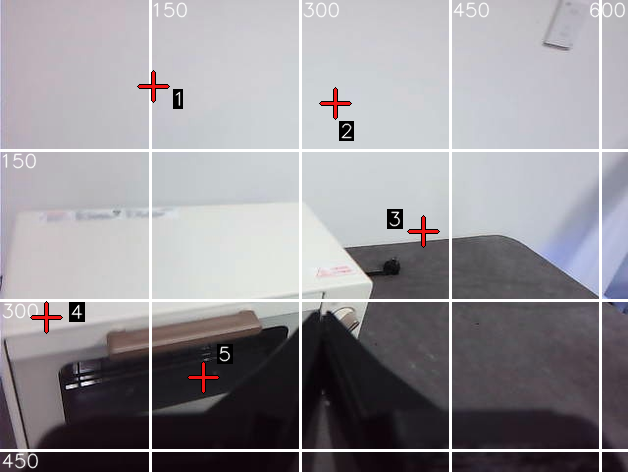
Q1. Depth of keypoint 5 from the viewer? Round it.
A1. Roughly 0.50 m

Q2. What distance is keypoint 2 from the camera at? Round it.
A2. Roughly 0.80 m

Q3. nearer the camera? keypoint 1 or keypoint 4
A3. Keypoint 4

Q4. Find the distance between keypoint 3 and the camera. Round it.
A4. Roughly 1.08 m

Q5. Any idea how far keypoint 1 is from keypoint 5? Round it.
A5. Roughly 0.43 m

